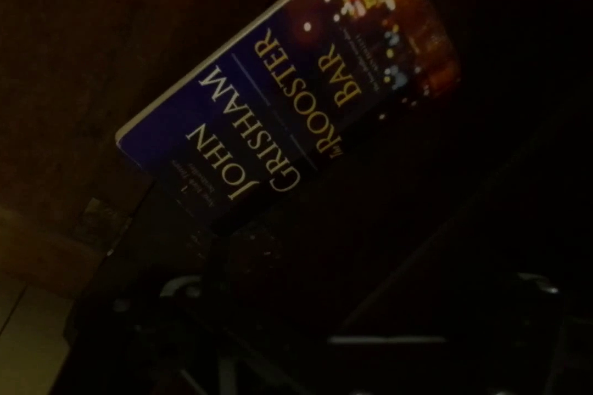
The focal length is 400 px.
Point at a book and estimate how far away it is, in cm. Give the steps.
Location: (334, 61)
Edge pixels: (244, 29), (331, 162)
Size in pixels = sqrt((331 - 244)^2 + (162 - 29)^2) = 159 px
Actual size ≈ 9.9 cm
Distance = focal length * actual size / size in pixels = 400 * 9.9 / 159 = 24.9 cm
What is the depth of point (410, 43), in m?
0.234
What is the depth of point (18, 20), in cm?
23.2
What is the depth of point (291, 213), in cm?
32.2
